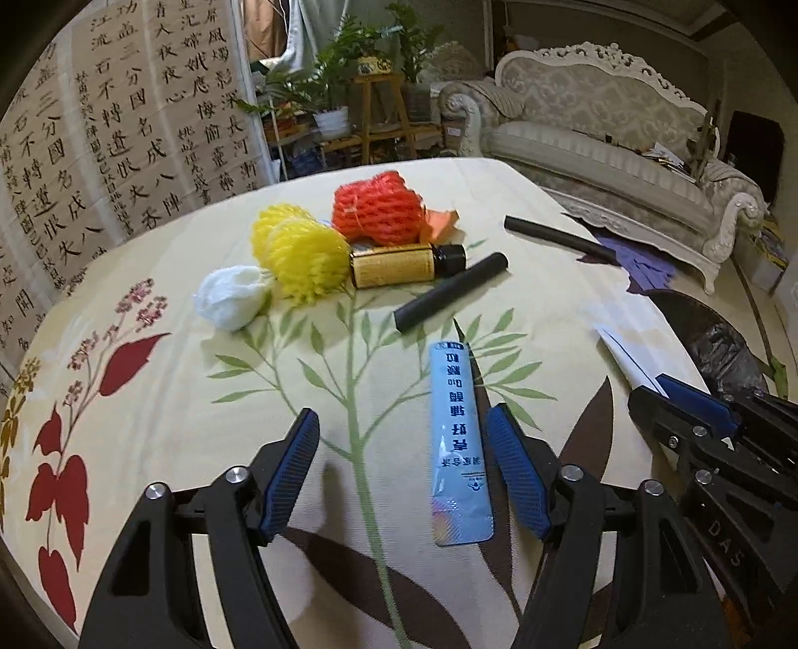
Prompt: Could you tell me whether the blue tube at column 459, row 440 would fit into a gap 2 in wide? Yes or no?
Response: yes

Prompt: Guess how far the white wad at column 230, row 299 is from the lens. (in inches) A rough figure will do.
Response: About 6 in from the camera.

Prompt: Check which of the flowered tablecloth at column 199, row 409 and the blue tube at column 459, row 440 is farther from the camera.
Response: My answer is the flowered tablecloth.

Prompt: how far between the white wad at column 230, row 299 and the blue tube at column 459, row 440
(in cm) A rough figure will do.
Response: Roughly 14 cm.

